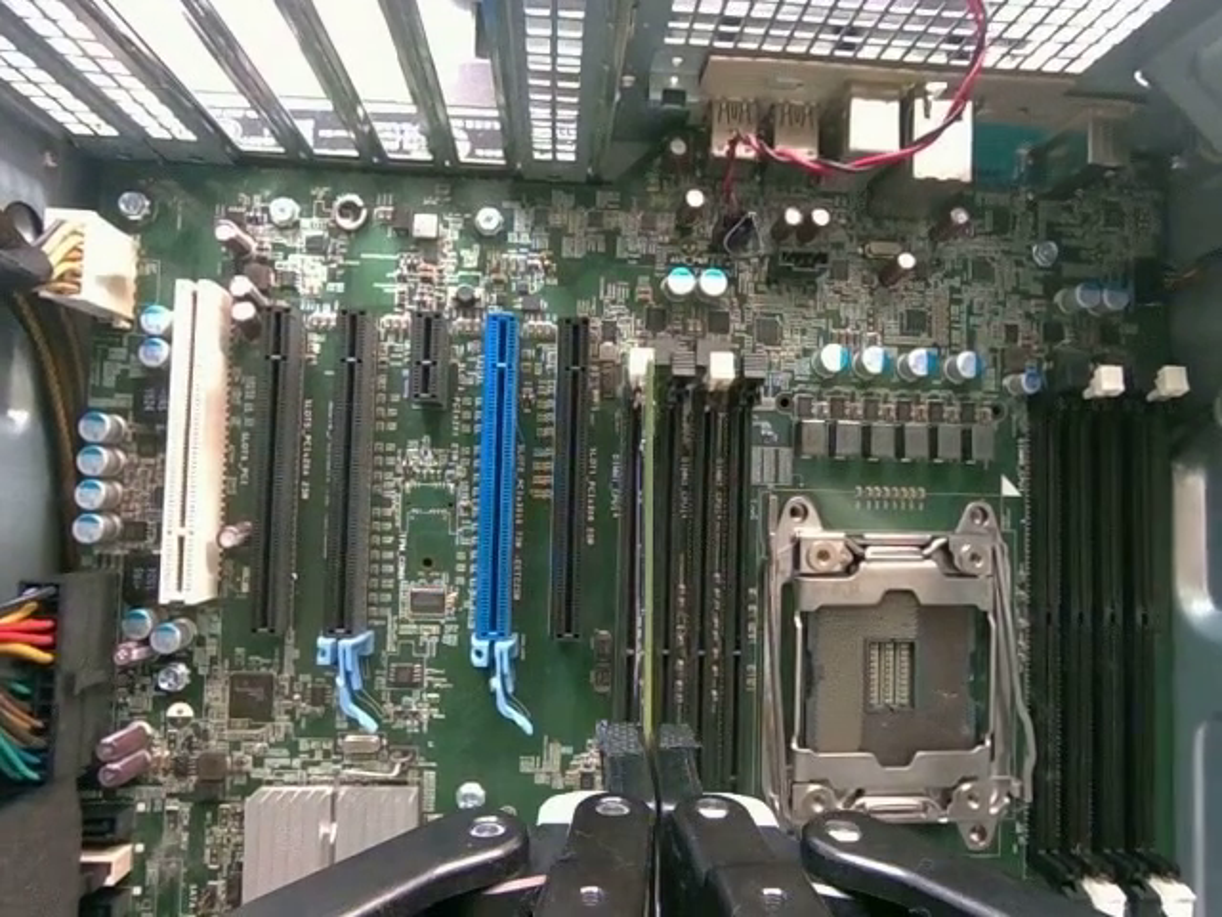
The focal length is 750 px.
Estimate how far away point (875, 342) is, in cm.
22.6
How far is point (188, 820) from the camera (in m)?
0.205
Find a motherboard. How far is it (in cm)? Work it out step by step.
Position in the image: (489, 469)
Edge pixels: (83, 542), (1148, 514)
Size in the image = √((1148 − 83)² + (542 − 514)²) = 1065 px
True size ≈ 30.6 cm
Distance = focal length × true size ÷ size in the image = 750 × 30.6 ÷ 1065 = 21.5 cm
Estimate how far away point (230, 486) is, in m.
0.210
